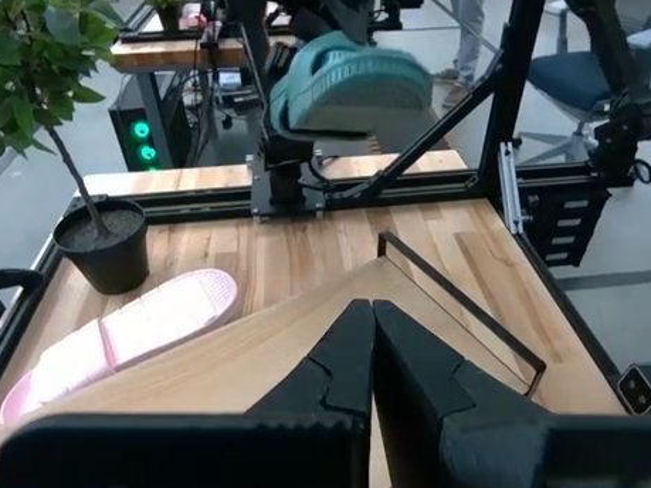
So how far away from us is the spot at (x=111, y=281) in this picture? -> Roughly 64.4 centimetres.
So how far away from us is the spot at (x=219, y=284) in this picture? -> Roughly 59.3 centimetres.
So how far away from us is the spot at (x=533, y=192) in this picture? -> Roughly 83.4 centimetres.
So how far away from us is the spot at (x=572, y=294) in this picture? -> Roughly 181.9 centimetres.
